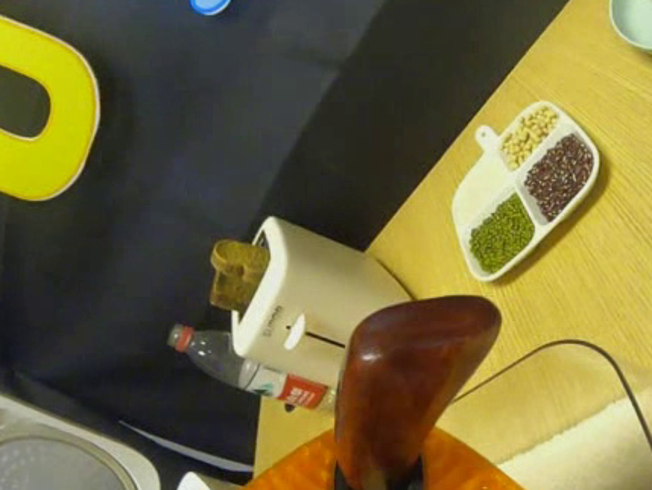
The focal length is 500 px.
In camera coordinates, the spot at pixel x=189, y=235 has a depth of 72.4 centimetres.
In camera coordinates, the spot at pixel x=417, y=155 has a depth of 61.4 centimetres.
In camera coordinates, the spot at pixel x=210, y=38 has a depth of 53.9 centimetres.
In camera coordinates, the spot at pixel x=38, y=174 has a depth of 66.1 centimetres.
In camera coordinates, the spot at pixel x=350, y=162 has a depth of 62.9 centimetres.
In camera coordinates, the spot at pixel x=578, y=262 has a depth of 32.6 centimetres.
